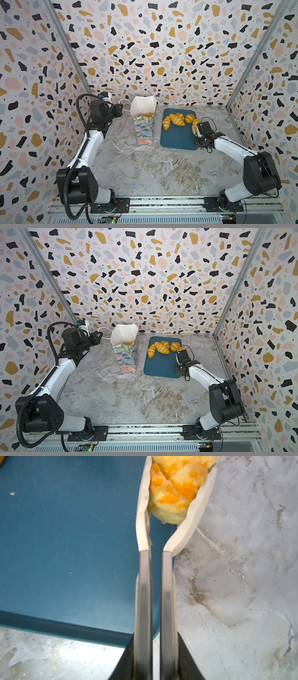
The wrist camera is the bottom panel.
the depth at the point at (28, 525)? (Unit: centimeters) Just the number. 15.5
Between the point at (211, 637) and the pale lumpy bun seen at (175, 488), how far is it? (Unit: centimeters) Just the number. 16.4
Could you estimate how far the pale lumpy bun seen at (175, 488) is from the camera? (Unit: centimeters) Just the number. 9.7
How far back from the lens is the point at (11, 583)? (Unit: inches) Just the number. 6.1
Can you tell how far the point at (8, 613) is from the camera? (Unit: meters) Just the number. 0.156
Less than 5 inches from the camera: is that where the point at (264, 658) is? nope
